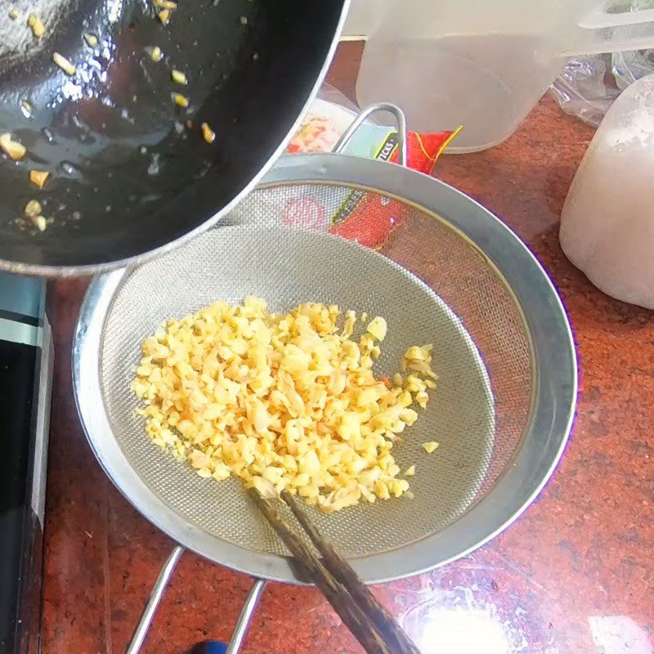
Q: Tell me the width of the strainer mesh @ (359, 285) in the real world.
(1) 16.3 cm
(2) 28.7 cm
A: (1) 16.3 cm
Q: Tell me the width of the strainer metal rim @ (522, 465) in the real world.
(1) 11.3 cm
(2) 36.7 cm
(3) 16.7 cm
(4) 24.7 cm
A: (3) 16.7 cm
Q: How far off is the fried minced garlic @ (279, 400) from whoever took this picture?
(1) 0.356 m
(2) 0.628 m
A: (1) 0.356 m
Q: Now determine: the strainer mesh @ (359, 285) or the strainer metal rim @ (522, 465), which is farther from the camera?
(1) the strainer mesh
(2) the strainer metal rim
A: (1) the strainer mesh
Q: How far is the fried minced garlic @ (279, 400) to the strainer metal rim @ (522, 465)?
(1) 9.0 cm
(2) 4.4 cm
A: (1) 9.0 cm
